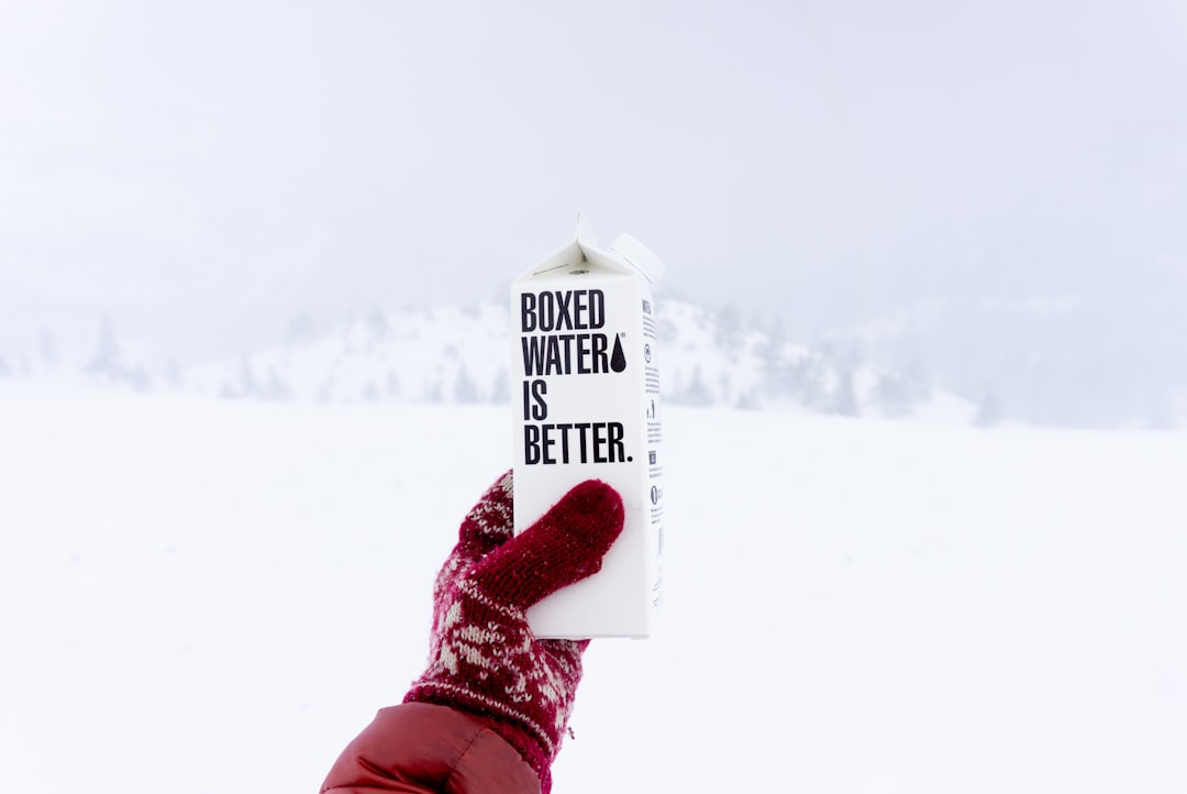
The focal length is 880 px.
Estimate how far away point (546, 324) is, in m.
0.502
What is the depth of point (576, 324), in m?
0.500
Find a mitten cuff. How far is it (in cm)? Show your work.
Pixel: (490, 721)
Edges: (420, 683), (551, 762)
Apparent size = sqrt((551 - 420)^2 + (762 - 683)^2) = 153 px
Real size ≈ 8.5 cm
Depth = focal length * real size / apparent size = 880 * 8.5 / 153 = 48.9 cm
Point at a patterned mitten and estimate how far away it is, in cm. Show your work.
Pixel: (499, 625)
Edges: (491, 729), (579, 484)
Apparent size = sqrt((579 - 491)^2 + (729 - 484)^2) = 260 px
Real size ≈ 14.5 cm
Depth = focal length * real size / apparent size = 880 * 14.5 / 260 = 49.1 cm
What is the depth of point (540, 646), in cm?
50.7
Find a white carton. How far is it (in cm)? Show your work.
Pixel: (592, 420)
Edges: (581, 224), (603, 633)
Apparent size = sqrt((603 - 581)^2 + (633 - 224)^2) = 410 px
Real size ≈ 23.4 cm
Depth = focal length * real size / apparent size = 880 * 23.4 / 410 = 50.2 cm
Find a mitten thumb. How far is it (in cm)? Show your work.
Pixel: (554, 548)
Edges: (487, 595), (621, 497)
Apparent size = sqrt((621 - 487)^2 + (595 - 497)^2) = 166 px
Real size ≈ 9.2 cm
Depth = focal length * real size / apparent size = 880 * 9.2 / 166 = 48.8 cm
